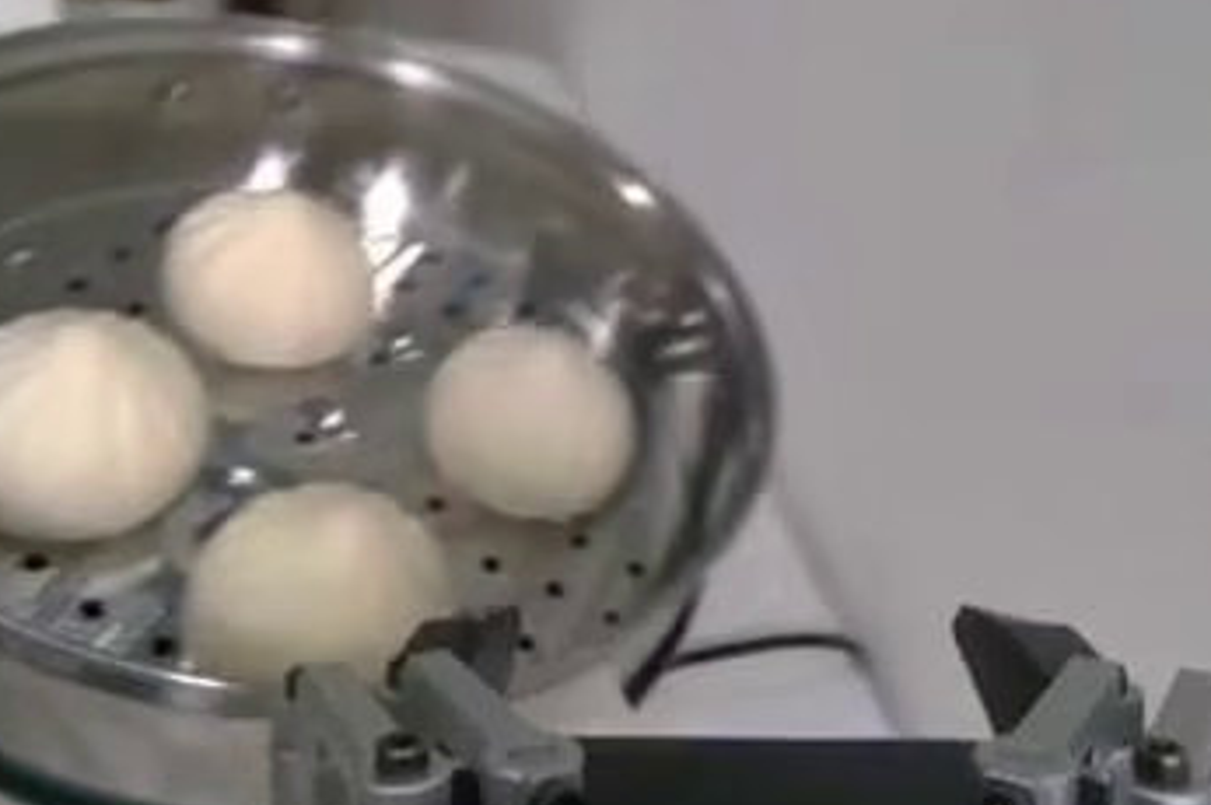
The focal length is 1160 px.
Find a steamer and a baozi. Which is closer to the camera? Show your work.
Steamer: at (715, 383), depth ~ 42.2 cm
Baozi: at (64, 421), depth ~ 32.8 cm
Comparison: 32.8 < 42.2
Answer: baozi
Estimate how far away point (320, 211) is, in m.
0.428
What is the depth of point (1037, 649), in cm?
19.4
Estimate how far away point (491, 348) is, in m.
0.419
